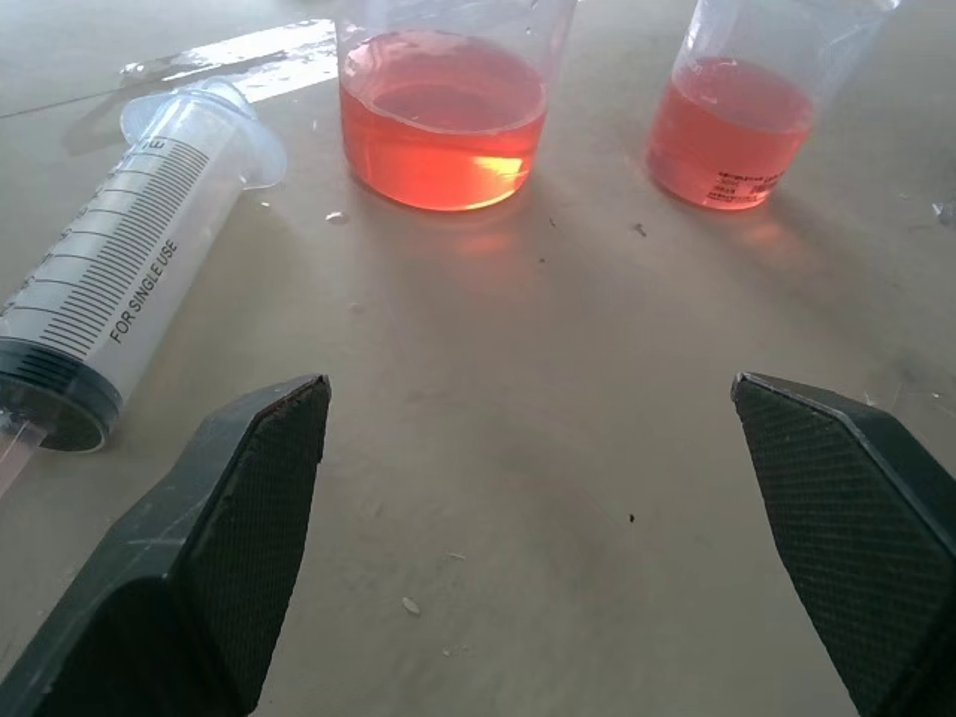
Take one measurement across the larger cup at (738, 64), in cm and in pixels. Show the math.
Actual span ≈ 6.1 cm
Edge pixels: (689, 30), (816, 117)
Span in the image = sqrt((816 - 689)^2 + (117 - 30)^2) = 154 px
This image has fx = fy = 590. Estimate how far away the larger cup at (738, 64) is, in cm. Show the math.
Depth = focal length * actual span / span in the image = 590 * 6.1 / 154 = 23.4 cm
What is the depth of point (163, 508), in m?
0.061
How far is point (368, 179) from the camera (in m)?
0.230
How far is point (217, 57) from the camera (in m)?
0.283
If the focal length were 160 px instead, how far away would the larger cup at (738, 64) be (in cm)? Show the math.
Depth = focal length * actual span / span in the image = 160 * 6.1 / 154 = 6.3 cm
